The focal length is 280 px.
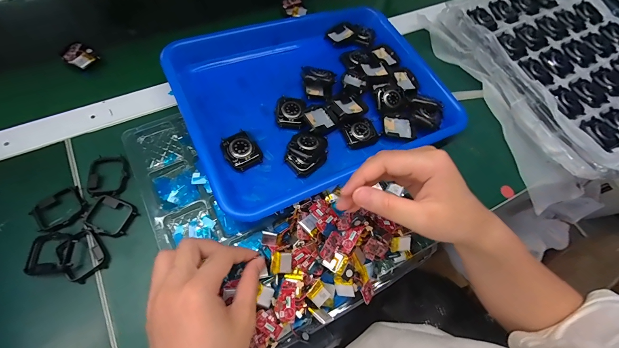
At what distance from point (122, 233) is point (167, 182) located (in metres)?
0.07

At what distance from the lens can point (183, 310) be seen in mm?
185

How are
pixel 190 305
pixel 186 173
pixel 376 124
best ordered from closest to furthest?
pixel 190 305, pixel 186 173, pixel 376 124

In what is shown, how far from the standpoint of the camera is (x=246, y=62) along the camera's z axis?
374 millimetres

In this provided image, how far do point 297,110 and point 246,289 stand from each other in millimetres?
205

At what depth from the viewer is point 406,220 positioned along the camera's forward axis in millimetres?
220

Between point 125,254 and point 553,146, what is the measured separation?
51.0 centimetres

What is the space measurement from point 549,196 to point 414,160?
0.925ft

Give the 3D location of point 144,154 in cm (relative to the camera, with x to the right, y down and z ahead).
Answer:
(-18.8, -2.2, 31.7)

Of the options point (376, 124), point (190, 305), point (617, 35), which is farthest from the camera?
point (617, 35)

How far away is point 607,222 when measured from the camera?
3.348 feet

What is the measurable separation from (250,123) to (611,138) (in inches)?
17.00

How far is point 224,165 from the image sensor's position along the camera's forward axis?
300 mm

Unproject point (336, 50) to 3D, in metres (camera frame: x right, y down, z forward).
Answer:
(0.038, -0.176, 0.404)

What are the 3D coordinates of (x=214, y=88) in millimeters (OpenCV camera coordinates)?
(-118, -106, 348)

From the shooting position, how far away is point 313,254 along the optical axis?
0.916ft

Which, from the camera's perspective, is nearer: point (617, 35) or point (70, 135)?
point (70, 135)

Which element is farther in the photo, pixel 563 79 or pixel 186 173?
pixel 563 79

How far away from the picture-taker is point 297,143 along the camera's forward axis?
31.2cm

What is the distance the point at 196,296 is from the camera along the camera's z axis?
7.57 inches

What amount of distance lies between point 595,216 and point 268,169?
1.31 meters

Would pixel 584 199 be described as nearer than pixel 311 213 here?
No

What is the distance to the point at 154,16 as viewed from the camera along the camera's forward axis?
0.98m
